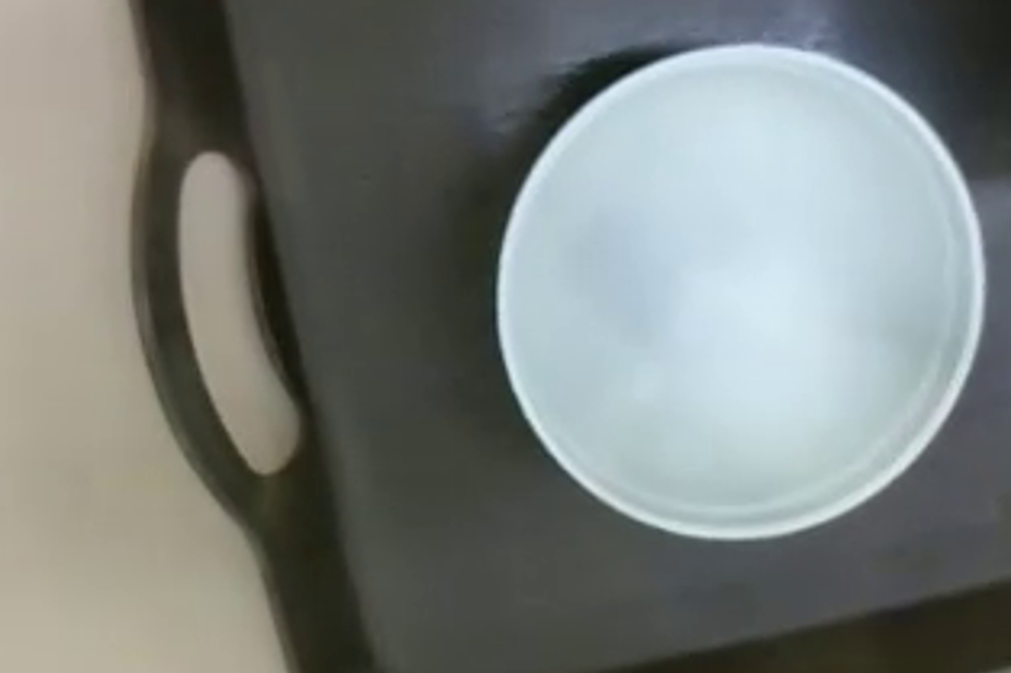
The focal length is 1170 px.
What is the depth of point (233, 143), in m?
0.290
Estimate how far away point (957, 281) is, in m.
0.293
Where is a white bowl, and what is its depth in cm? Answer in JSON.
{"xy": [738, 291], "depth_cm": 30.2}
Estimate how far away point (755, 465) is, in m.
0.309
